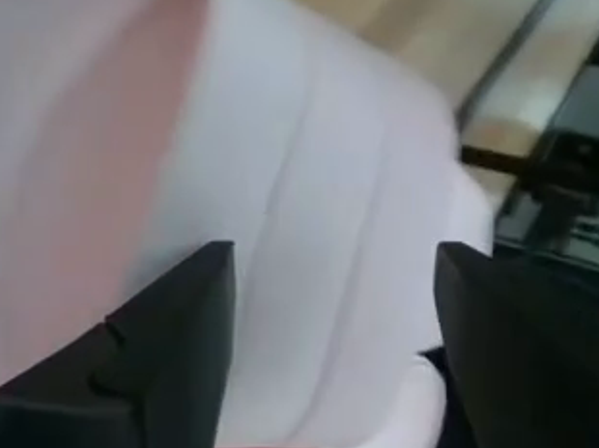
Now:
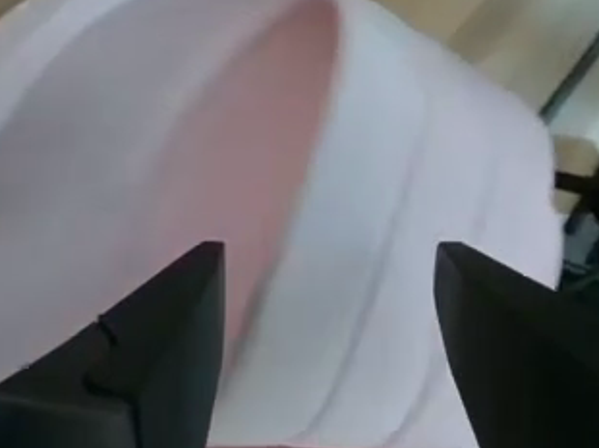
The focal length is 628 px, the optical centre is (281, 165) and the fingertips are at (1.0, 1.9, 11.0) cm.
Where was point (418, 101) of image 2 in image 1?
[299, 78]
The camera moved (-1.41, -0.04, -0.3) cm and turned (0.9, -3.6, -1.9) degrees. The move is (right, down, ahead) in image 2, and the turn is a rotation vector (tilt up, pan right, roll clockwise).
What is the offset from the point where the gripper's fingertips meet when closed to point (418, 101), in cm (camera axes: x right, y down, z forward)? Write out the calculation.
Match in image 1: (299, 78)
Lens distortion: small
Without the rotation = (299, 78) rotated by (-0.9, 3.6, 1.9) degrees = (341, 89)
Parallax in x = 341 - 418 = -77 px
Pixels from centre = 341 - 281 = 60 px
Depth = (focal length * move right - pixels from centre * move ahead) / parallax = (628 * (-1.41) - 60 * (-0.3)) / (-77) = (-885.48 - (-18)) / (-77) = -867.48 / (-77) = 11.3 cm
Right of the camera = (x - centre x) * depth / focal length = (418 - 281) * 11.3 / 628 = 2.5 cm
Down from the camera = (y - centre y) * depth / focal length = (101 - 165) * 11.3 / 628 = -1.2 cm
Offset = (right, down, depth) - fingertips = (2.5, -1.2, 11.3) - (1.0, 1.9, 11.0) = (1.5, -3.1, 0.3) cm
Is that point where the fingertips would close? no
